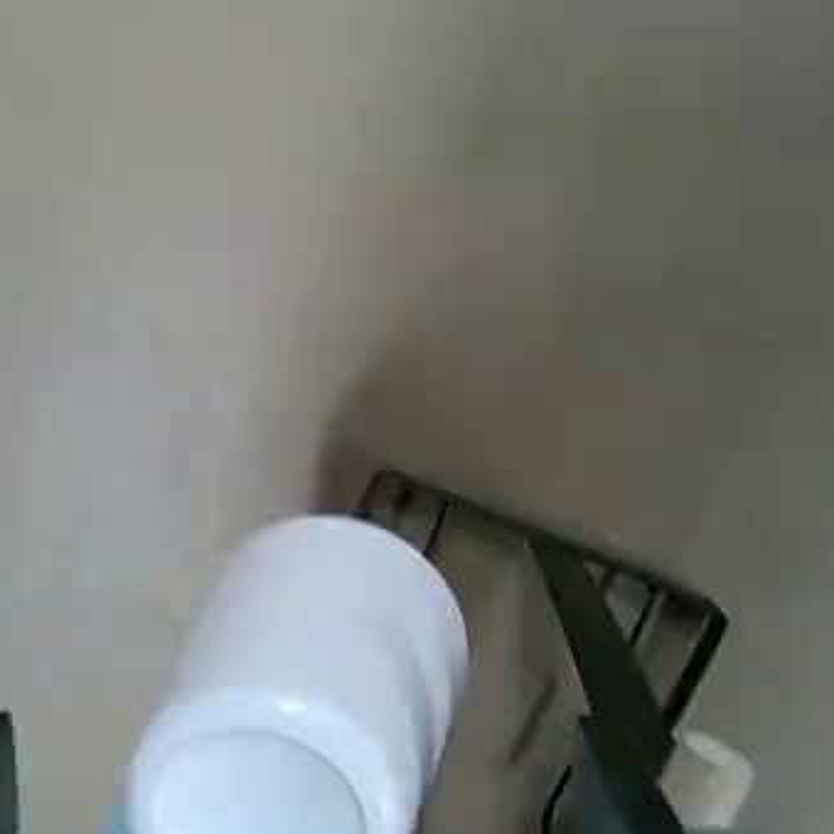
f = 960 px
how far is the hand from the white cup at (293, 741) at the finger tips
I estimate 1.5 cm.
